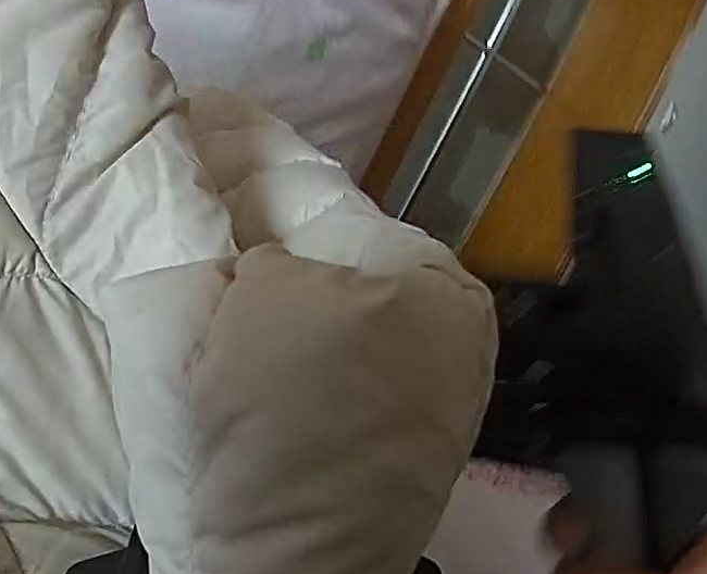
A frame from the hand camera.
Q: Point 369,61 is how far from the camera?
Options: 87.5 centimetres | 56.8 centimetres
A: 56.8 centimetres
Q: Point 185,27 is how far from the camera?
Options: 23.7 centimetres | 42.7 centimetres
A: 42.7 centimetres
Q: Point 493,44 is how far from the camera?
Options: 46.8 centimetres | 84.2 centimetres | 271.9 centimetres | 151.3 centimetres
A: 151.3 centimetres
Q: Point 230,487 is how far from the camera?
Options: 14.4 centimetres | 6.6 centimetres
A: 6.6 centimetres
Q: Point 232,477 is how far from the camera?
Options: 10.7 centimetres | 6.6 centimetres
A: 6.6 centimetres
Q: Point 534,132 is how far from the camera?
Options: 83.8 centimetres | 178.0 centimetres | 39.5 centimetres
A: 178.0 centimetres
